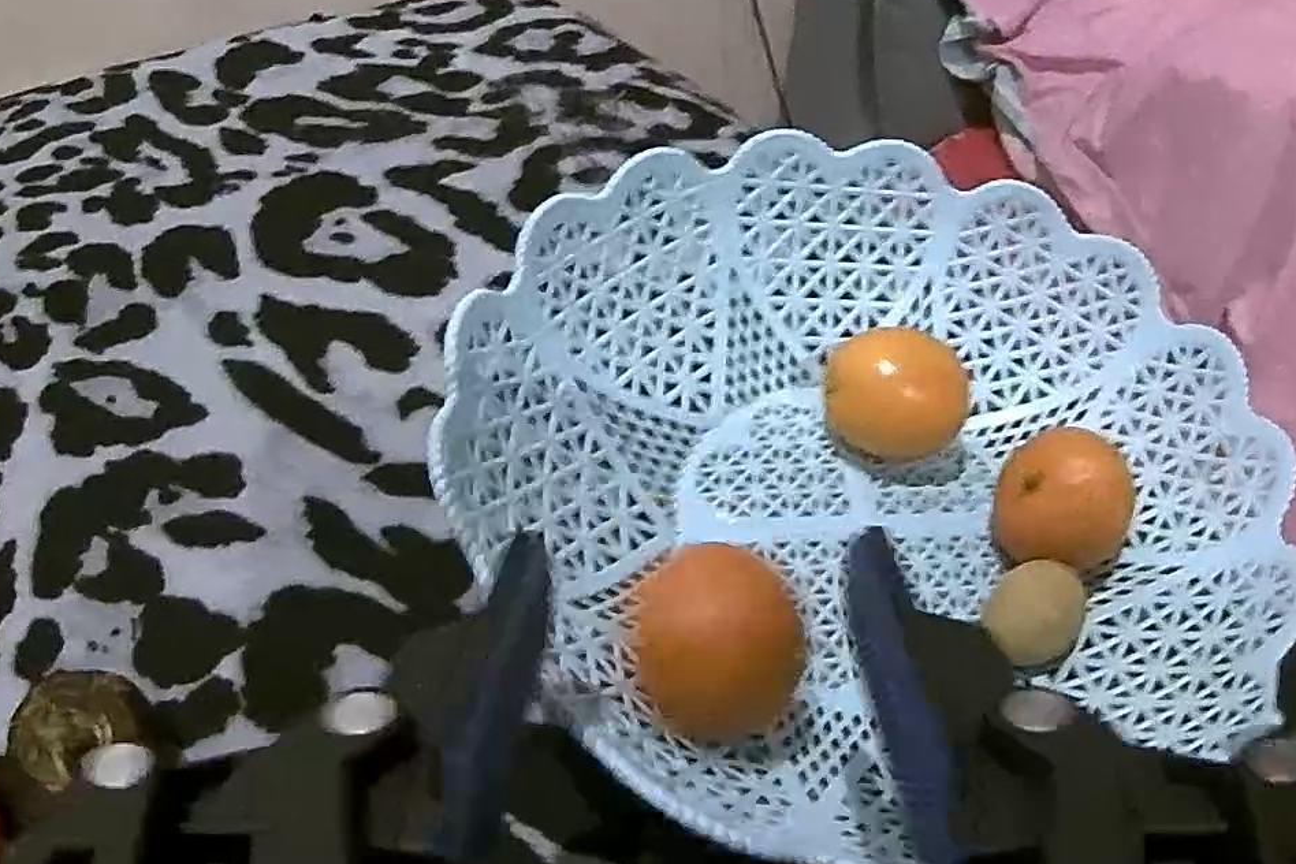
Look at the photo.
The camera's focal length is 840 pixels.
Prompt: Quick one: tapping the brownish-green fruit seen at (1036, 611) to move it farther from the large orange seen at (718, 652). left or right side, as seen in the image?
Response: left

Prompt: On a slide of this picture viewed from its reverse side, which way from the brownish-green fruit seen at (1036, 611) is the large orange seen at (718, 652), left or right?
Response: right

